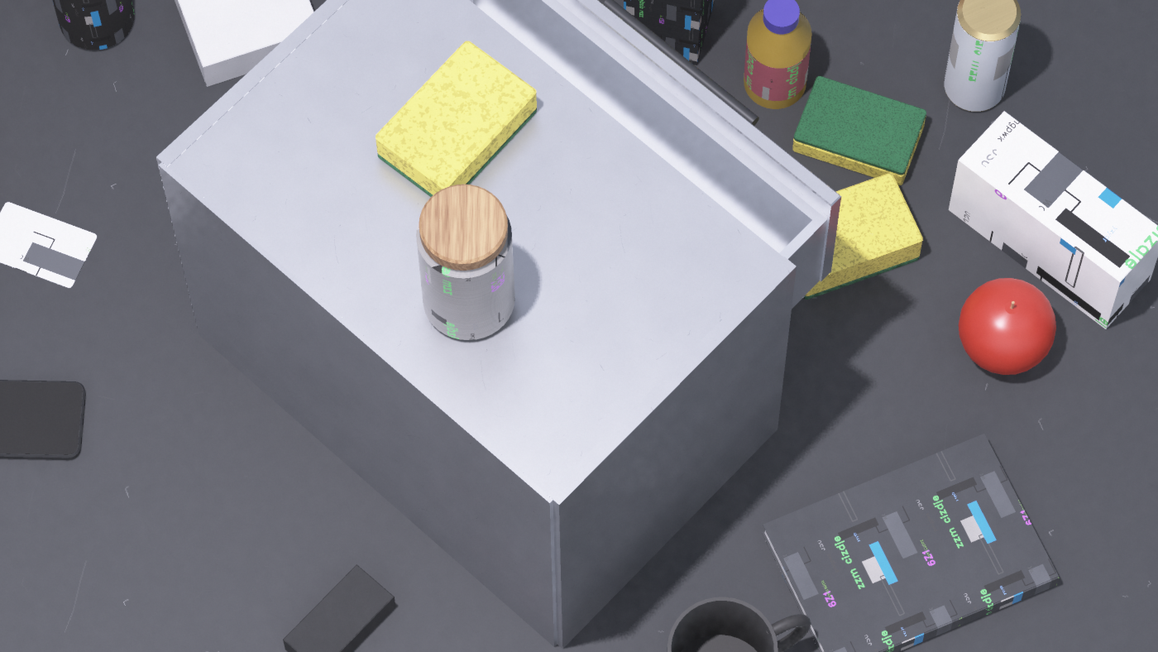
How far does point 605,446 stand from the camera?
269.4 cm

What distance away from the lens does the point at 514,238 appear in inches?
108.85

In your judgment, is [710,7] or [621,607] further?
[710,7]

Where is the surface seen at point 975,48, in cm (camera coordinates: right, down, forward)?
(33.0, -23.1, 305.9)

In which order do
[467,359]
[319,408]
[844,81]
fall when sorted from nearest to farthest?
[467,359] → [319,408] → [844,81]

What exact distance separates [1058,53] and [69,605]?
0.97 m

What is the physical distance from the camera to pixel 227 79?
10.417ft

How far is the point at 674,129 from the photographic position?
9.470 ft

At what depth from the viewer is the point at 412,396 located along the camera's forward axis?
274.0cm

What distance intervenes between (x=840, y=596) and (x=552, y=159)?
448 mm

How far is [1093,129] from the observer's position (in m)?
3.15

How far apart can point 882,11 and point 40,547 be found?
0.86 m

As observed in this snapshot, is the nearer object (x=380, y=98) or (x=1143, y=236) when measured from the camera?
(x=380, y=98)

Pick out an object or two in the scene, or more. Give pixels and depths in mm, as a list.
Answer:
- mug (733, 629): 2946 mm
- box (342, 616): 2948 mm

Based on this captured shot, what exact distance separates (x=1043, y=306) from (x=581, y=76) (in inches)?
16.77

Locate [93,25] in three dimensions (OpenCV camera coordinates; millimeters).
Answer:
(-416, -257, 3146)

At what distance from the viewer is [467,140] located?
276.1 cm

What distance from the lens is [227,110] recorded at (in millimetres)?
2810
